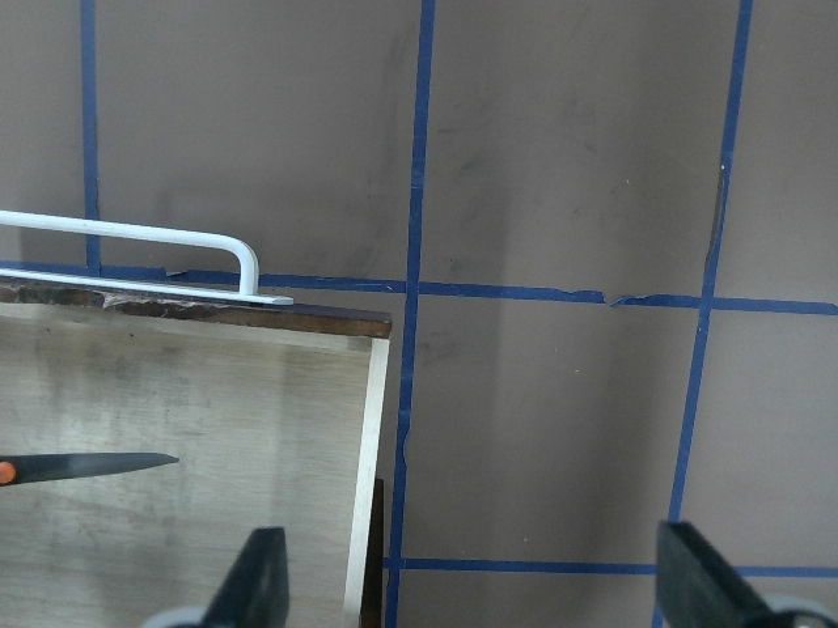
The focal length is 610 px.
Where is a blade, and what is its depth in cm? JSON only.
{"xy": [42, 467], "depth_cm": 29.5}
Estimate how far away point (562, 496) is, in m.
0.513
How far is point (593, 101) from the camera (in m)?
0.457
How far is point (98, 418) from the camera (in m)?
0.351
